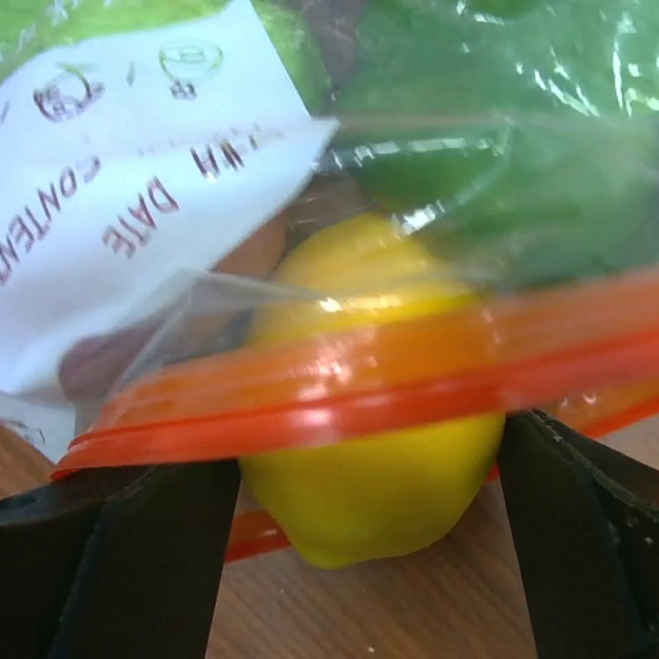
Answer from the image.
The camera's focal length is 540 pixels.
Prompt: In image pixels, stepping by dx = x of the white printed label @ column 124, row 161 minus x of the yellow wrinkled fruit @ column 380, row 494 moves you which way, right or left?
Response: Left.

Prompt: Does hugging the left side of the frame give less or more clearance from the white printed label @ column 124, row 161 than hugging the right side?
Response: Less.

